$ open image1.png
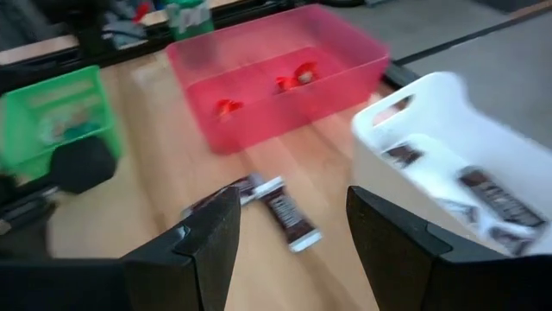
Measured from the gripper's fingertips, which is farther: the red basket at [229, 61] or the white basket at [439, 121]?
the red basket
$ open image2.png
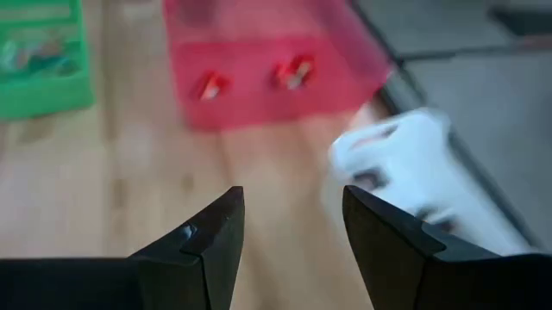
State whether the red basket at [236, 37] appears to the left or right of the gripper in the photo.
left
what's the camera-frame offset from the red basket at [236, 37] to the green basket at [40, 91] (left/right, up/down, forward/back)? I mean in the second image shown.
17.5 centimeters to the left, then 11.5 centimeters down, then 15.1 centimeters back
